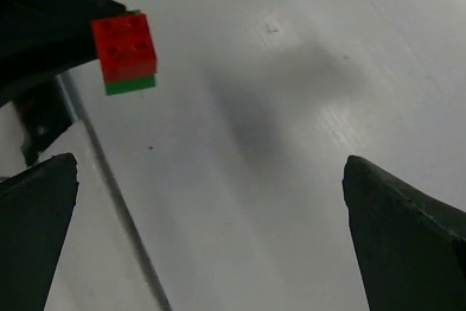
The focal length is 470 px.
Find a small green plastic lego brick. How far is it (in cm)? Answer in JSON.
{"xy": [125, 86], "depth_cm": 28.0}
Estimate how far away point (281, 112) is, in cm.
39.6
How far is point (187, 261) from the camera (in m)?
0.45
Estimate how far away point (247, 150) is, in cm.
41.6
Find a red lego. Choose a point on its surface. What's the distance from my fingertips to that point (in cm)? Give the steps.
Where the fingertips would meet: at (208, 164), depth ≈ 14.9 cm
Red lego: at (127, 56), depth ≈ 26.4 cm
Forward = object depth - fingertip depth = 26.4 - 14.9 = 11.5 cm
Right of the fingertips ≈ -5.0 cm
Down from the fingertips ≈ -4.7 cm
Straight-line distance = sqrt(forward^2 + right^2 + down^2) = sqrt(11.5^2 + (-5.0)^2 + (-4.7)^2) = 13.4 cm
